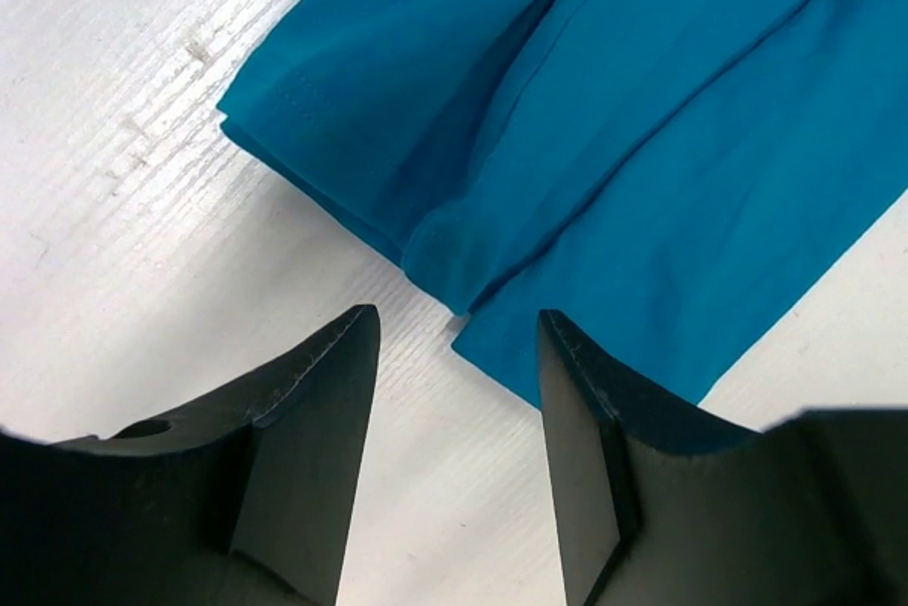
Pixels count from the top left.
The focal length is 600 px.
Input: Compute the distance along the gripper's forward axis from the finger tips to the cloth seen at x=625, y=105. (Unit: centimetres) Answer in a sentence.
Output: For the fingertips to be even with the cloth seen at x=625, y=105, the arm must advance 8.4cm.
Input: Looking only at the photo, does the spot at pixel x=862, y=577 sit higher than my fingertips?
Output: No.
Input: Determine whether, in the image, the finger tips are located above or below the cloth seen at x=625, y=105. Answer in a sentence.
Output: In the image, the finger tips are below the cloth seen at x=625, y=105.
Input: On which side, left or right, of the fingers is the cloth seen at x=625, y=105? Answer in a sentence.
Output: To line up with the cloth seen at x=625, y=105, the gripper must shift right.
